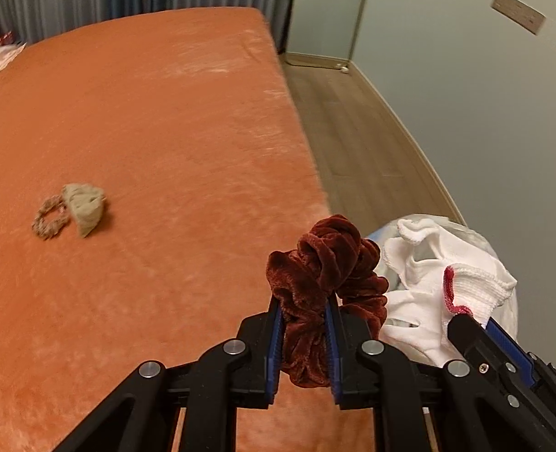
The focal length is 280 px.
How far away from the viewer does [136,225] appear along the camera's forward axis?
354mm

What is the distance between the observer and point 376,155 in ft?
4.16

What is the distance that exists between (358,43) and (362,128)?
0.82 metres

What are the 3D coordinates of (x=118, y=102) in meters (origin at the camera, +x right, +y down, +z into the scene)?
(-0.364, -0.270, 0.515)

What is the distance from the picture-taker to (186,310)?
29.9 centimetres

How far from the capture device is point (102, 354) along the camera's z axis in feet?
0.82

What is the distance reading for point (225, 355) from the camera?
76 mm

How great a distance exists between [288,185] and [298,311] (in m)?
0.33

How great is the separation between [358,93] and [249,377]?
6.104 feet

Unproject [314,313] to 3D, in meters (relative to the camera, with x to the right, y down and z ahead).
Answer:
(0.014, 0.034, 0.105)

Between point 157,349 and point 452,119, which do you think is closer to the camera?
point 157,349

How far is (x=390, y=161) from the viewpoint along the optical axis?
1.26 meters

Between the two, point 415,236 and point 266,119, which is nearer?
point 415,236

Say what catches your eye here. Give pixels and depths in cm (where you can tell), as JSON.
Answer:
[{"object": "beige scrunchie", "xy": [49, 218]}, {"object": "orange bed", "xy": [143, 107], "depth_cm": 50.9}, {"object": "dark red velvet scrunchie", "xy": [330, 271], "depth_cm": 10.7}, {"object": "tan crumpled cloth", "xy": [86, 207], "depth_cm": 31.6}]

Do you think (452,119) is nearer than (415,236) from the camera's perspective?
No

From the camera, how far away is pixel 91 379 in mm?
231

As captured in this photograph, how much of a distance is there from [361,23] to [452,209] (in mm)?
1449

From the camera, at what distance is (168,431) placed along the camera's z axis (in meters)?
0.06
